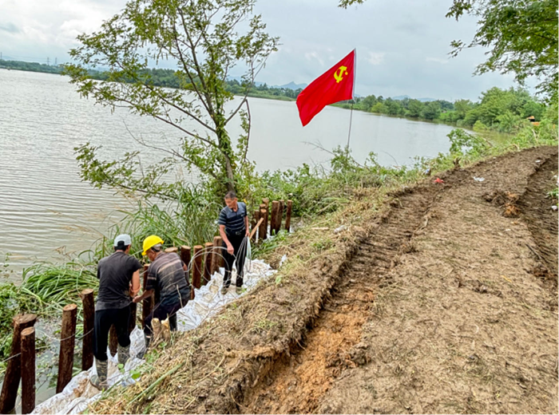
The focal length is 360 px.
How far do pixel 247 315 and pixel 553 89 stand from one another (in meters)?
15.0

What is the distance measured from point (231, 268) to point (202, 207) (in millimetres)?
2266

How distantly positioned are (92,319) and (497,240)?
5.16 m

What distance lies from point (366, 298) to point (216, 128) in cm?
487

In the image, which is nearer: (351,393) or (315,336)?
(351,393)

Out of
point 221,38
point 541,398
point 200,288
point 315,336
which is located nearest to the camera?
point 541,398

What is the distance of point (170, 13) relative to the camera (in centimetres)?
646

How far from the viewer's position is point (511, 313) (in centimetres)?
325

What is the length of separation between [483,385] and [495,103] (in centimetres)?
5249

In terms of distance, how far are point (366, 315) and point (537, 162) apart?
12222 millimetres

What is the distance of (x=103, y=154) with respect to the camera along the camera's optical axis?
12852 millimetres

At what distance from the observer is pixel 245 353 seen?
9.10ft

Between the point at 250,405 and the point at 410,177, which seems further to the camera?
the point at 410,177

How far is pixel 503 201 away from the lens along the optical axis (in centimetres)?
695

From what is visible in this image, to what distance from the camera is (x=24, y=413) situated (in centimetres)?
310

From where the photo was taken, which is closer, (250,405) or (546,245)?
(250,405)

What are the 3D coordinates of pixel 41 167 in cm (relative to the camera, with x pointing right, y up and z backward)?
(-766, 130, -1152)

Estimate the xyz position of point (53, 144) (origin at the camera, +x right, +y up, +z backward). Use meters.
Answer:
(-8.84, 2.46, -14.04)

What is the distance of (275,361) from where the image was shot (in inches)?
111

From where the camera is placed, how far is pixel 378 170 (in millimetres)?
10117

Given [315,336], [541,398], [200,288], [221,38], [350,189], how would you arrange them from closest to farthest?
1. [541,398]
2. [315,336]
3. [200,288]
4. [221,38]
5. [350,189]

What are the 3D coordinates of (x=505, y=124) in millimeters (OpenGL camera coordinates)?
(23469, 8651, -37125)

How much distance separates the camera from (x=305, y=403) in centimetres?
246
